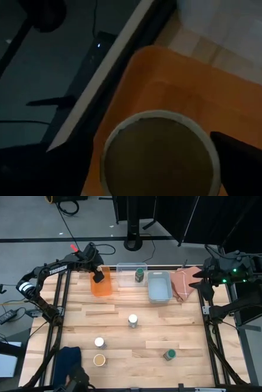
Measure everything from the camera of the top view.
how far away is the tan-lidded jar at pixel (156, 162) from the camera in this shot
approx. 4 in
